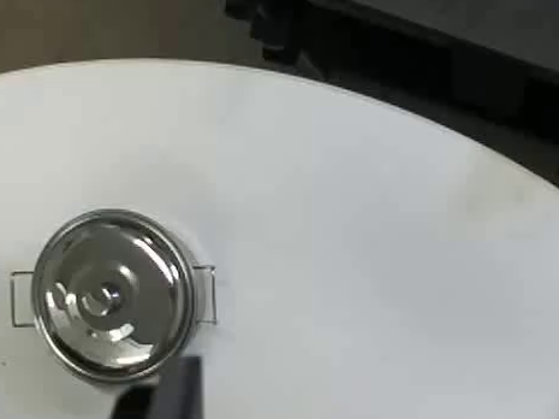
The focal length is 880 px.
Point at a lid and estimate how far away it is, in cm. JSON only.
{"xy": [116, 299], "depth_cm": 50.9}
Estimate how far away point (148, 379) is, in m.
0.517
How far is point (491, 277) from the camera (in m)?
0.487
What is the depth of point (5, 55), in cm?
137.1
